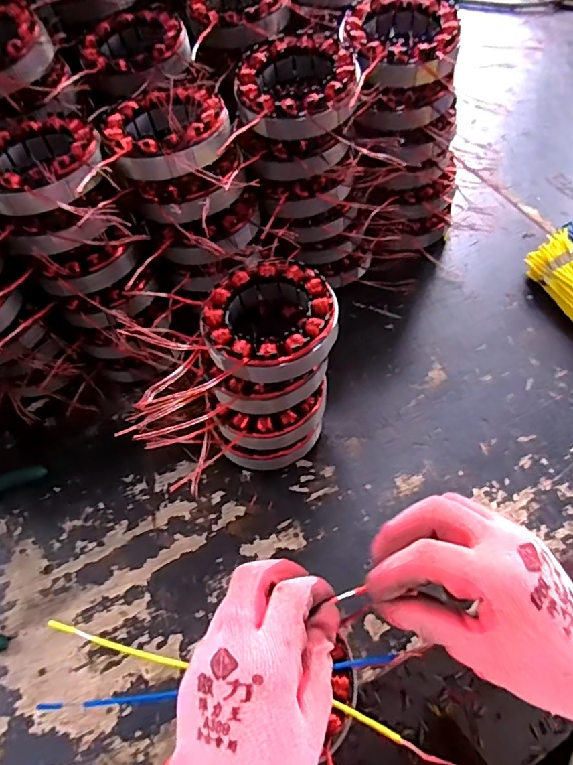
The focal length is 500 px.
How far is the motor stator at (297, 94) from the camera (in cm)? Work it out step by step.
Edge pixels: (233, 80), (359, 80)
Physical size ≈ 9.0 cm
Size in the image = 359 − 233 = 126 px
Distance from the camera = focal length × physical size / size in the image = 500 × 9.0 / 126 = 35.7 cm
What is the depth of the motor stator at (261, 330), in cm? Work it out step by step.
Edge pixels: (200, 322), (338, 322)
Physical size ≈ 9.1 cm
Size in the image = 338 − 200 = 138 px
Distance from the camera = focal length × physical size / size in the image = 500 × 9.1 / 138 = 33.0 cm
